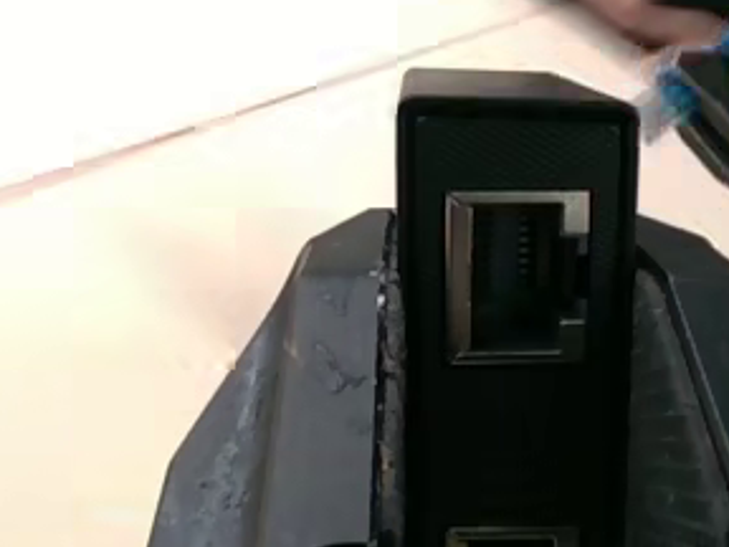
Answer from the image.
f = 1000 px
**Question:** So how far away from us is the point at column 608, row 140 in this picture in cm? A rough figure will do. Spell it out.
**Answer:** Eight centimetres.

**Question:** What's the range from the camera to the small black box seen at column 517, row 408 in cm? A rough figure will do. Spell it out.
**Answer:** Eight centimetres.

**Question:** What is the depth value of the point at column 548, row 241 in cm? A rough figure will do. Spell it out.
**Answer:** Eight centimetres.

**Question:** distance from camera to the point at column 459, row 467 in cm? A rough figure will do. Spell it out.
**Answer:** Eight centimetres.

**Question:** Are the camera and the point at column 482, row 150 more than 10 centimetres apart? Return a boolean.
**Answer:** False

